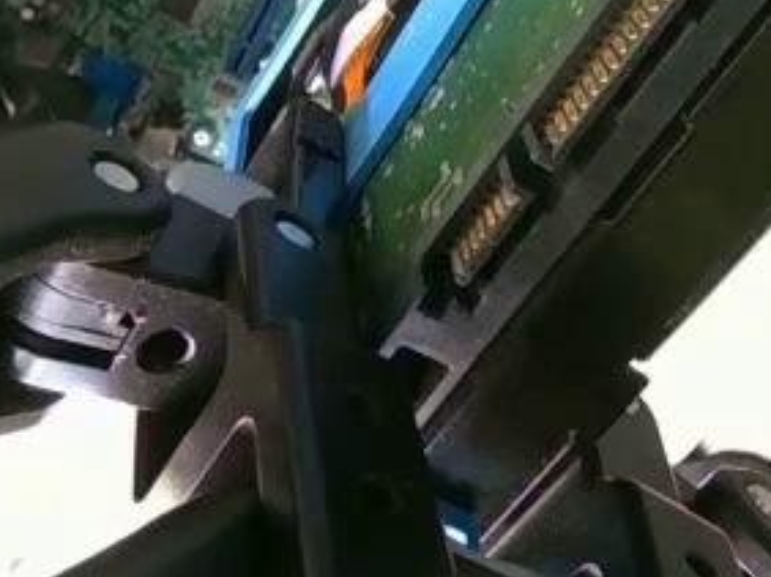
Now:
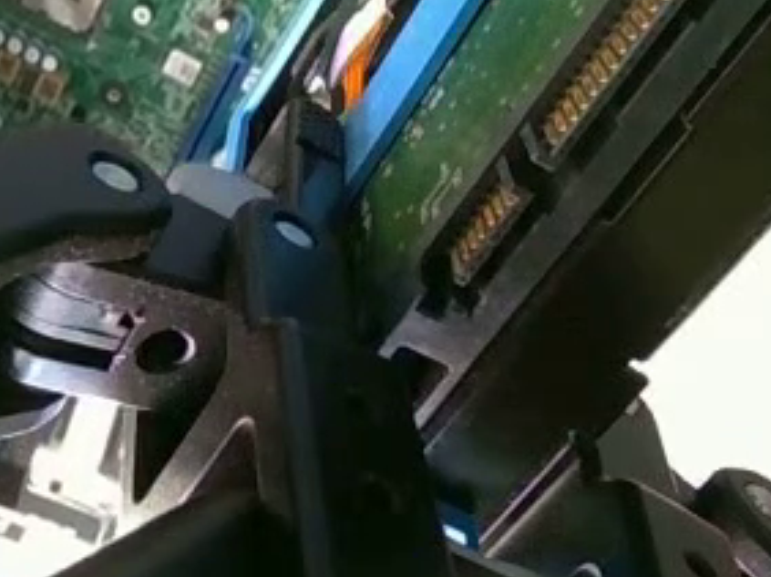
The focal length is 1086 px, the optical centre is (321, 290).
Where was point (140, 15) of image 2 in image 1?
out of view
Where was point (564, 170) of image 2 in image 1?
on the gripper
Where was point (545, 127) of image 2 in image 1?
on the gripper
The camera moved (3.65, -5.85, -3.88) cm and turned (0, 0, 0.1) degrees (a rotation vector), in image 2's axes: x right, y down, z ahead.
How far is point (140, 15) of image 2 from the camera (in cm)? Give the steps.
Same point in image 1: out of view, so can't triangulate
Depth by eye ≈ 41.4 cm
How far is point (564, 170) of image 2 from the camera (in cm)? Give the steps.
Same point in image 1: it moves with the camera, so can't triangulate
Depth by eye ≈ 10.4 cm
